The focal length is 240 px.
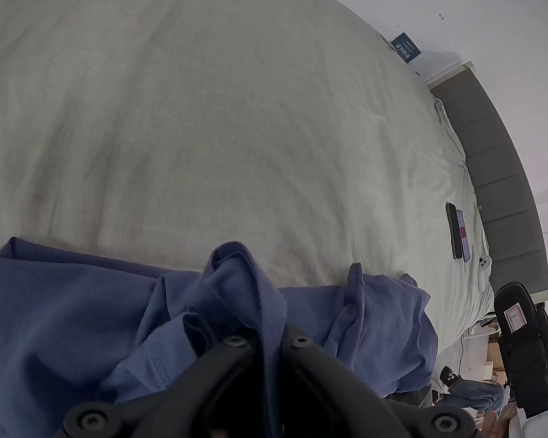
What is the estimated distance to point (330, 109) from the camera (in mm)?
313

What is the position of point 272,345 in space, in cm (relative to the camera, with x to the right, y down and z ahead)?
(0.0, 5.2, 9.0)

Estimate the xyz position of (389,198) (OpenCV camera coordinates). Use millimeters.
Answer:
(179, -32, 347)

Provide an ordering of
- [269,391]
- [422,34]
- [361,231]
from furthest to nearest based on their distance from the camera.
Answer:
[422,34] > [361,231] > [269,391]

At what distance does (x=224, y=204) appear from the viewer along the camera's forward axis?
0.610ft

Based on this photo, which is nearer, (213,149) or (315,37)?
(213,149)

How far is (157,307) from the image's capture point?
123mm

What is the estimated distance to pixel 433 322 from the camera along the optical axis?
14.72 inches

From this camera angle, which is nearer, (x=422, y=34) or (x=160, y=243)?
(x=160, y=243)

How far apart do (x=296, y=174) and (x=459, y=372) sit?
112.57 inches

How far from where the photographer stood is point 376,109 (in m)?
0.41

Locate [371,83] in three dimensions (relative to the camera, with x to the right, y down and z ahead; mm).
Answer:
(218, -303, 455)

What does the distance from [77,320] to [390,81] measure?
787 mm

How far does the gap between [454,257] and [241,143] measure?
63.5cm

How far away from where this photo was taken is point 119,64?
15.3 cm

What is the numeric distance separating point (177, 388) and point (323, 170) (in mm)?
250

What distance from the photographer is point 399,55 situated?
949mm

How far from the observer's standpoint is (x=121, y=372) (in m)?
0.10

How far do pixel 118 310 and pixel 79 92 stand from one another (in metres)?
0.17

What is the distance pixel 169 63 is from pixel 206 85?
4.3cm

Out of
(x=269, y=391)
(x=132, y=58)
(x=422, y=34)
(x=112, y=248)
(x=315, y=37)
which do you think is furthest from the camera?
(x=422, y=34)

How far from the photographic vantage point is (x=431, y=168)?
1.754 feet

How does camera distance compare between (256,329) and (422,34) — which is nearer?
(256,329)
